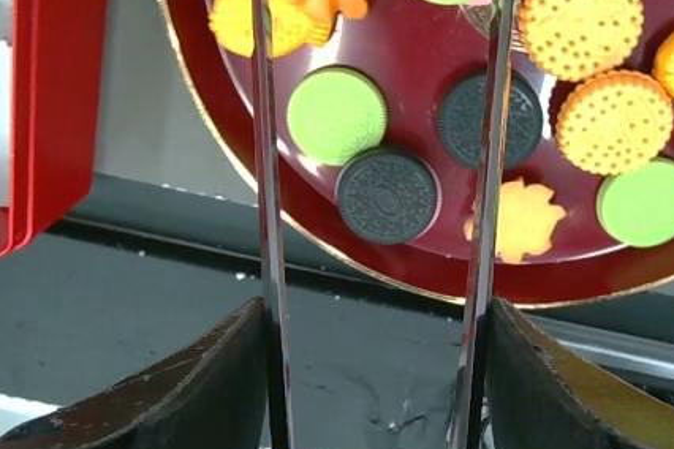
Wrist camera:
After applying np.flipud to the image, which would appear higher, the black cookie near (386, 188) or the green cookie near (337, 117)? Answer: the black cookie
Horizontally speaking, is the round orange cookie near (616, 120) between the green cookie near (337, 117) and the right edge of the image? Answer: yes
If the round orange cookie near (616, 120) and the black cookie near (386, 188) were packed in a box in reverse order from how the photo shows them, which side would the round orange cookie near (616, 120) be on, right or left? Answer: left
